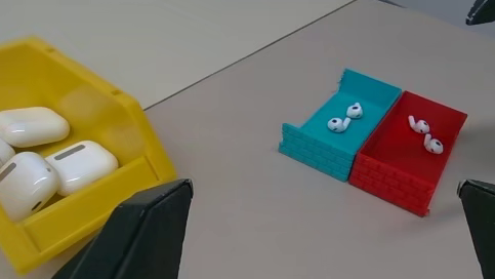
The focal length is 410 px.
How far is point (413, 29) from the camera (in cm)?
64.9
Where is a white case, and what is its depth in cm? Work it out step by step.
Pixel: (83, 162)
Endpoints: (58, 175), (108, 151)
Size in the image = √((108 − 58)² + (175 − 151)²) = 55 px
Actual size ≈ 3.8 cm
Distance from the camera = focal length × actual size ÷ size in the image = 410 × 3.8 ÷ 55 = 28.3 cm
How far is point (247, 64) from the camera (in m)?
0.492
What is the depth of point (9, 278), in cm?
24.4
